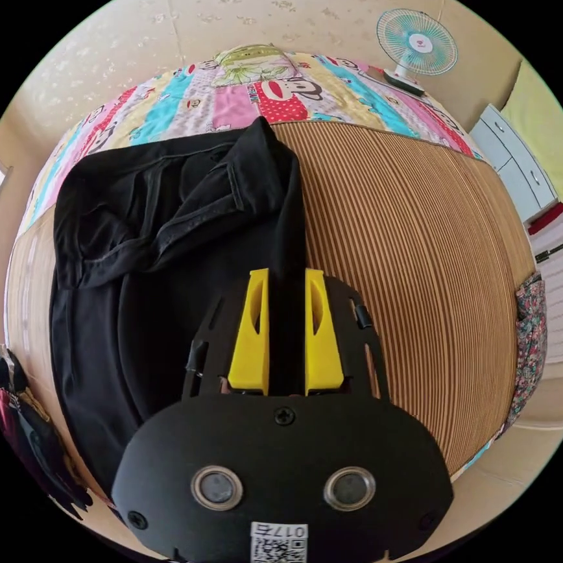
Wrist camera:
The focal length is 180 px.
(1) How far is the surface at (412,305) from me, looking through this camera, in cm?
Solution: Somewhere near 24.3 cm.
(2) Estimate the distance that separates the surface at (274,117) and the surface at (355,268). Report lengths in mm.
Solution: Estimated: 419 mm.
